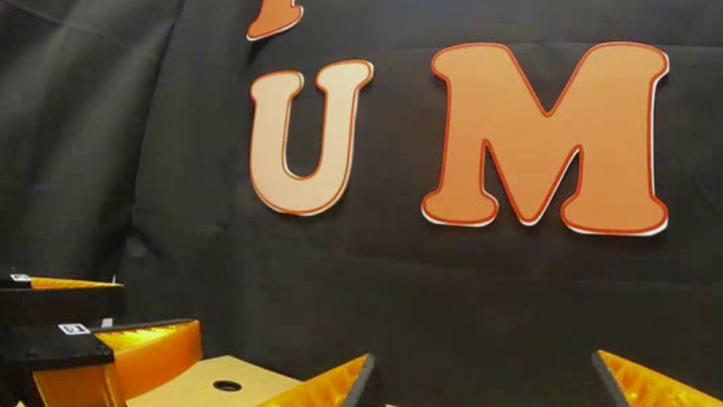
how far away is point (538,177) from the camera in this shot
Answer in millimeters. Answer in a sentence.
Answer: The range from the camera to point (538,177) is 546 mm.
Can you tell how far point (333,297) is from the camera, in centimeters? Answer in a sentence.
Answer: From where the picture was taken, point (333,297) is about 74.3 cm away.
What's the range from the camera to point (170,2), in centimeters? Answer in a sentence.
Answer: The estimated depth of point (170,2) from the camera is 93.6 cm.
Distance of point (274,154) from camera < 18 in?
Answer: No
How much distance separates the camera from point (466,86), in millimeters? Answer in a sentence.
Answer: The distance between the lens and point (466,86) is 612 mm.
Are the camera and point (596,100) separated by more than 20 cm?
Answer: Yes
